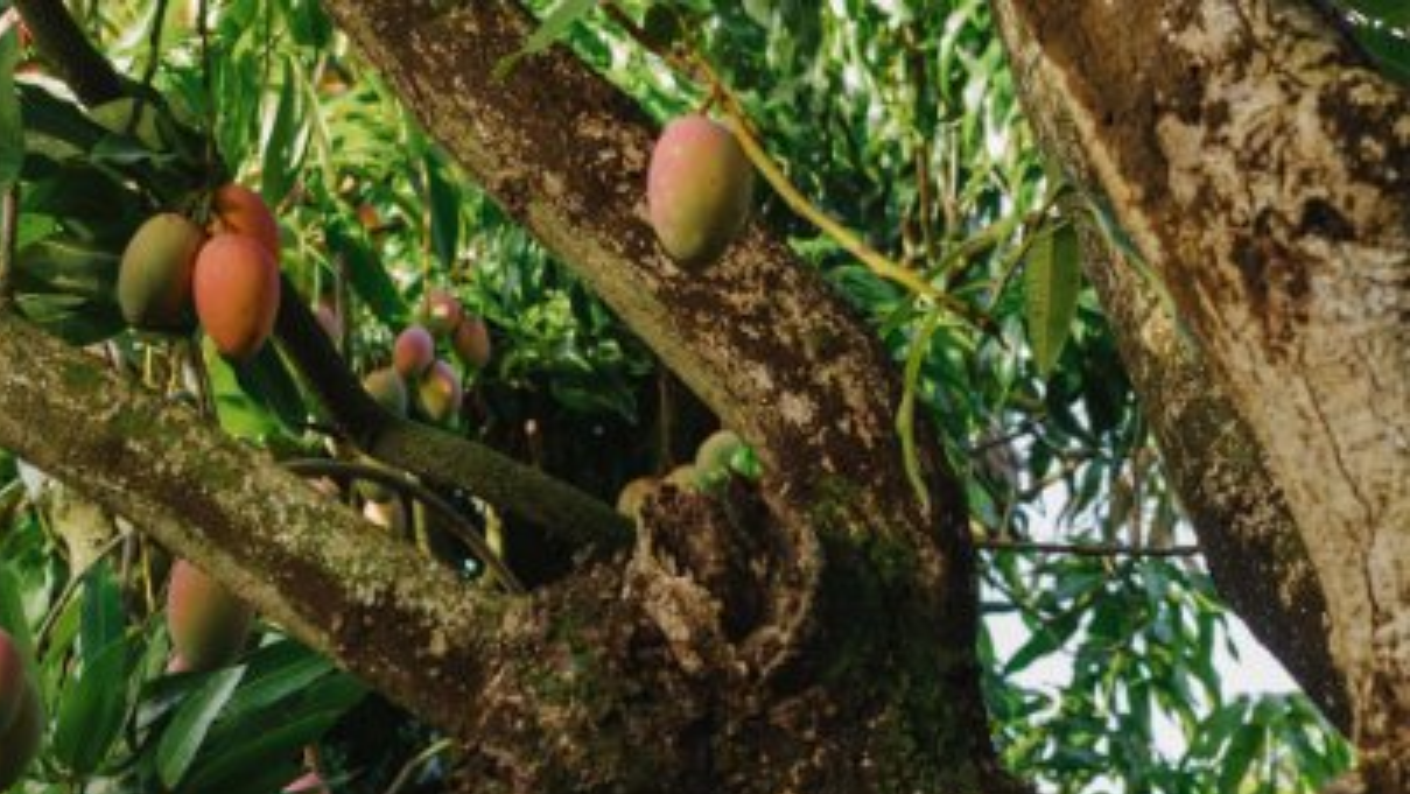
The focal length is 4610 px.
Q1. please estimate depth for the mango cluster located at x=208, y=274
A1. About 3.33 metres.

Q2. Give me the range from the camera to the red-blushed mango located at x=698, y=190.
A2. About 3.17 metres.

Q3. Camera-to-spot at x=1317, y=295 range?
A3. About 2.63 metres.

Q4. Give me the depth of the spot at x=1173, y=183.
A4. About 2.67 metres.

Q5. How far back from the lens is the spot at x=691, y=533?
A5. About 2.97 metres.

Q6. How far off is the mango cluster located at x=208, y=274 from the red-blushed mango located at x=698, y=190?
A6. About 0.38 metres.

